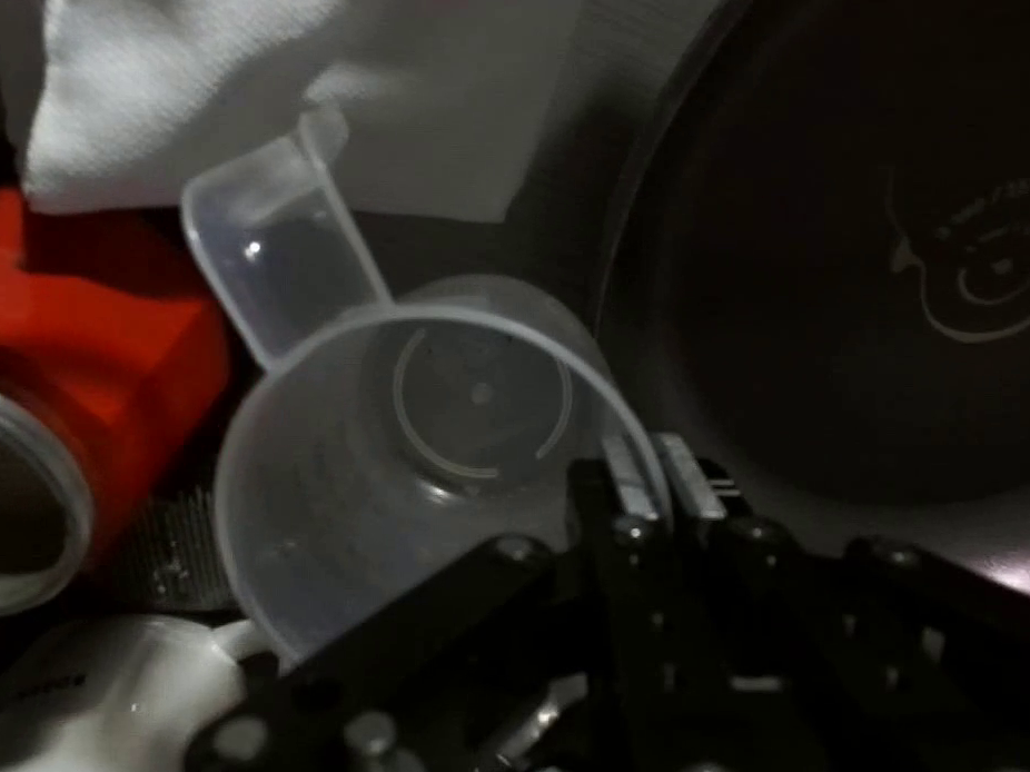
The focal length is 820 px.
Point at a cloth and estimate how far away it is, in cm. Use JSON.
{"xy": [152, 85], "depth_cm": 18.0}
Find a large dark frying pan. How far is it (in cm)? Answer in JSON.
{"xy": [899, 304], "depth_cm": 29.2}
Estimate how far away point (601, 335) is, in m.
0.245
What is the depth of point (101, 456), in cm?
20.2
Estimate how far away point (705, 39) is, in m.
0.197
